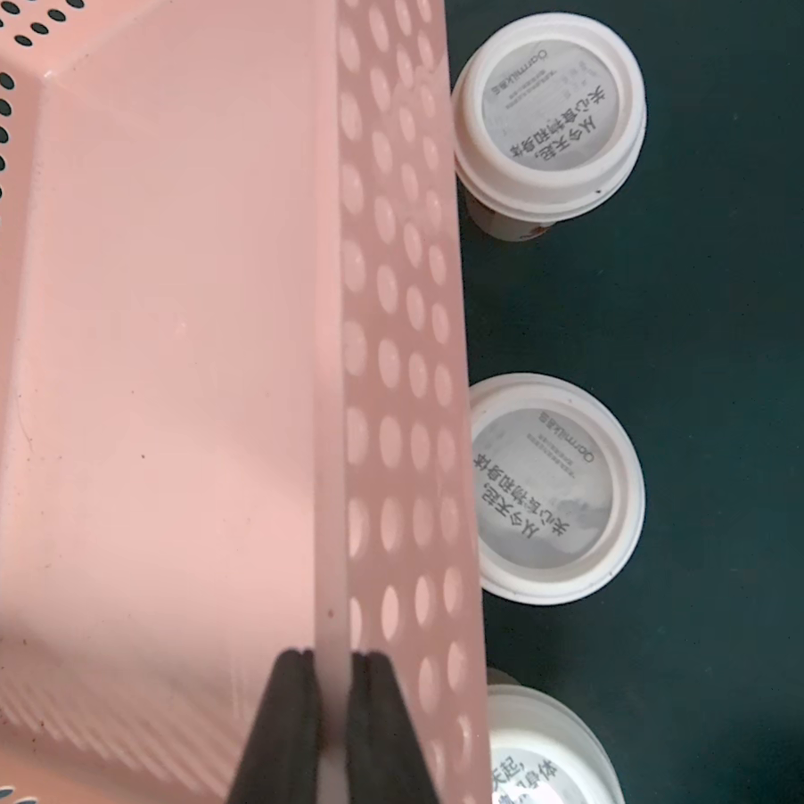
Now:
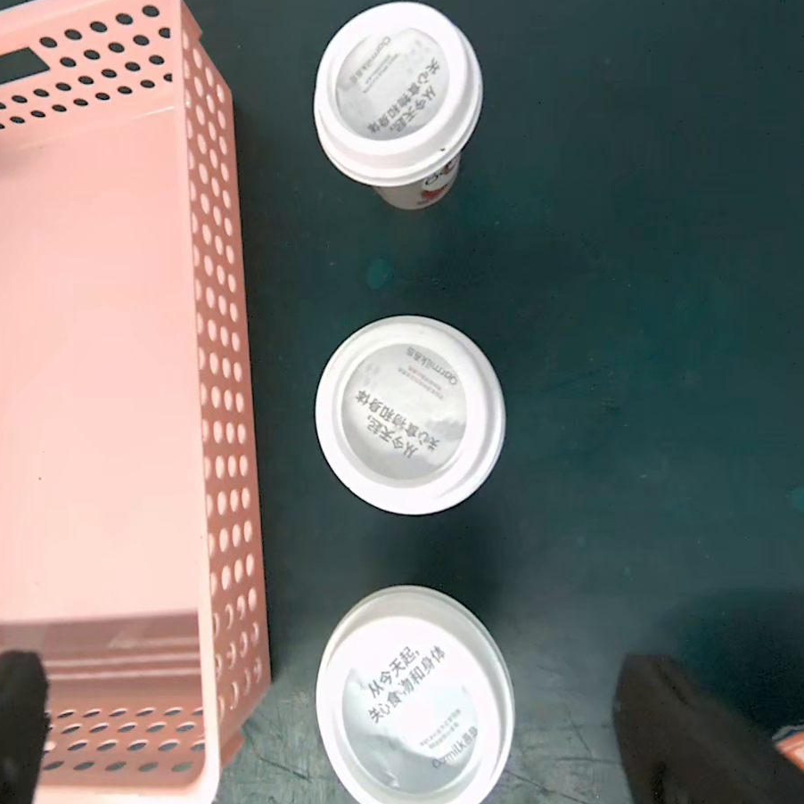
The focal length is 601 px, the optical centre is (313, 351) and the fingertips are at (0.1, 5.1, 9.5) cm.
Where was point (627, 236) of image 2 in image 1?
[740, 312]
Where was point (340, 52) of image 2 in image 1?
[497, 53]
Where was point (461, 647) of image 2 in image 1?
[577, 763]
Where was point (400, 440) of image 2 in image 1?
[518, 516]
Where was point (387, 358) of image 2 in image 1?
[517, 422]
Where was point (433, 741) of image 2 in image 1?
out of view
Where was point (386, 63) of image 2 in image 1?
[538, 79]
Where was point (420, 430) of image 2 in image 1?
[542, 508]
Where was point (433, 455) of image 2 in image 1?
[560, 540]
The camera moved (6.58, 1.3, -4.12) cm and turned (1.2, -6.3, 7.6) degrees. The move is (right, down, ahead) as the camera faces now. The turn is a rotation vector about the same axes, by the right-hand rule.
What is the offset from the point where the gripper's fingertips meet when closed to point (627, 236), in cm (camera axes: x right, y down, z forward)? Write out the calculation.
Same point in image 1: (740, 312)
Lens distortion: small
Without the rotation = (740, 312) rotated by (-1.2, 6.3, -7.6) degrees = (838, 256)
Parallax in x = 838 - 627 = 211 px
Pixels from centre = 838 - 313 = 525 px
Depth = (focal length × move right - pixels from centre × move ahead) / parallax = (601 × 6.58 - 525 × (-4.12)) / 211 = (3954.58 - (-2163)) / 211 = 6117.58 / 211 = 29.0 cm
Right of the camera ≈ 15.1 cm
Down from the camera ≈ -5.2 cm
From the fingertips = (right, down, depth) - fingertips = (15.1, -5.2, 29.0) - (0.1, 5.1, 9.5) = (15.0, -10.3, 19.5) cm
Is that point where the fingertips would close? no
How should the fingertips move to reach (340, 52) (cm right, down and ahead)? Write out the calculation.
Same point in image 1: (497, 53)
Lens distortion: small
Without the rotation = (497, 53) rotated by (-1.2, 6.3, -7.6) degrees = (527, 31)
Parallax in x = 527 - 340 = 187 px
Pixels from centre = 527 - 313 = 214 px
Depth = (focal length × move right - pixels from centre × move ahead) / parallax = (601 × 6.58 - 214 × (-4.12)) / 187 = (3954.58 - (-881.68)) / 187 = 4836.26 / 187 = 25.9 cm
Right of the camera ≈ 1.2 cm
Down from the camera ≈ -12.0 cm
From the fingertips = (right, down, depth) - fingertips = (1.2, -12.0, 25.9) - (0.1, 5.1, 9.5) = (1.1, -17.1, 16.4) cm
Is that point where the fingertips would close? no
